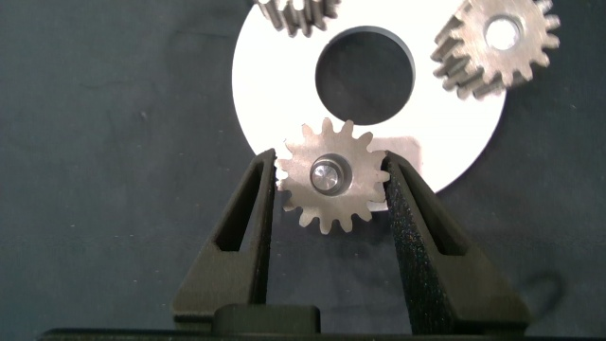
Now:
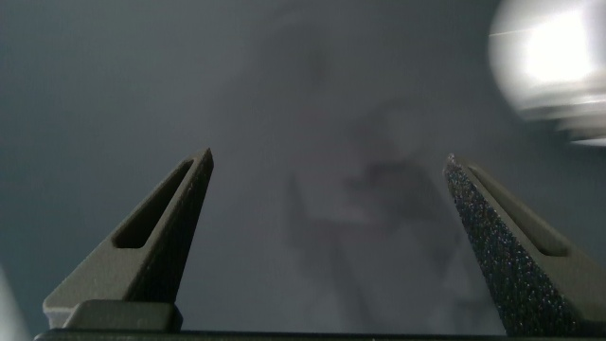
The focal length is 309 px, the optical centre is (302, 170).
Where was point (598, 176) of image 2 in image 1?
[391, 245]
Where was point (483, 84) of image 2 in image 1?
[230, 172]
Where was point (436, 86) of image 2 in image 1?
[178, 189]
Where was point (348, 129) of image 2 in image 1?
[98, 268]
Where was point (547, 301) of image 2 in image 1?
on the gripper
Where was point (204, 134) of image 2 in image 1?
out of view
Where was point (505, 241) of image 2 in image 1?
on the gripper
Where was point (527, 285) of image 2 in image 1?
on the gripper
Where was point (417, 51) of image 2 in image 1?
[143, 152]
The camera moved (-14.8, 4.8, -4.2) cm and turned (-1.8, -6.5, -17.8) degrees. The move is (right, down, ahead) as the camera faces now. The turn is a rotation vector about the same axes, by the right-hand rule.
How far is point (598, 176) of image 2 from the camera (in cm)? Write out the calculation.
Match in image 1: (391, 245)
Lens distortion: small
With the camera's turn undone = (391, 245) rotated by (1.8, 6.5, 17.8) degrees = (402, 267)
Parallax in x = 402 - 598 = -196 px
Pixels from centre = 402 - 302 = 100 px
Depth = (focal length · move right - pixels from centre · move ahead) / parallax = (309 · (-14.8) - 100 · (-4.2)) / (-196) = (-4573.2 - (-420)) / (-196) = -4153.2 / (-196) = 21.2 cm
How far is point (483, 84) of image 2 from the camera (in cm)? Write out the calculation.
Match in image 1: (230, 172)
Lens distortion: small
With the camera's turn undone = (230, 172) rotated by (1.8, 6.5, 17.8) degrees = (270, 146)
Parallax in x = 270 - 483 = -213 px
Pixels from centre = 270 - 302 = -32 px
Depth = (focal length · move right - pixels from centre · move ahead) / parallax = (309 · (-14.8) - (-32) · (-4.2)) / (-213) = (-4573.2 - 134.4) / (-213) = -4707.6 / (-213) = 22.1 cm
